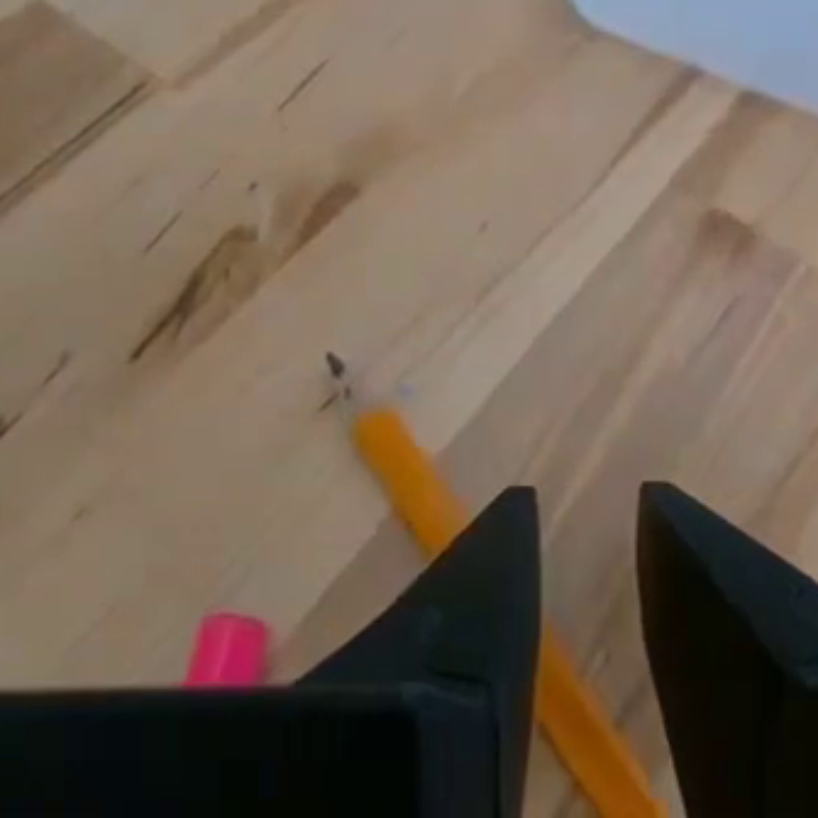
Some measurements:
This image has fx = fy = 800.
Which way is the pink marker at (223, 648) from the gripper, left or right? left
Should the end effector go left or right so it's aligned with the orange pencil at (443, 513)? left
